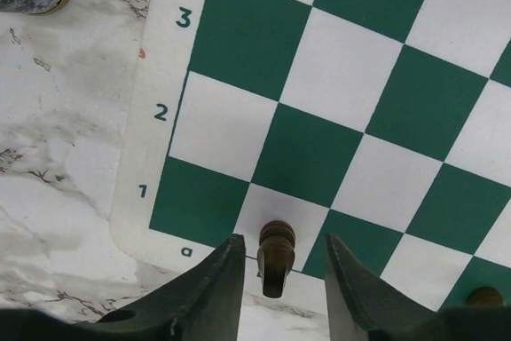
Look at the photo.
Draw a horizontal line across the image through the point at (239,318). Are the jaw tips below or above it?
above
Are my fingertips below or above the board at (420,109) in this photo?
below
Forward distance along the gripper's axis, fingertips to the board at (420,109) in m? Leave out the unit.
0.043
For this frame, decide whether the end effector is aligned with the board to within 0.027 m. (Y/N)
N
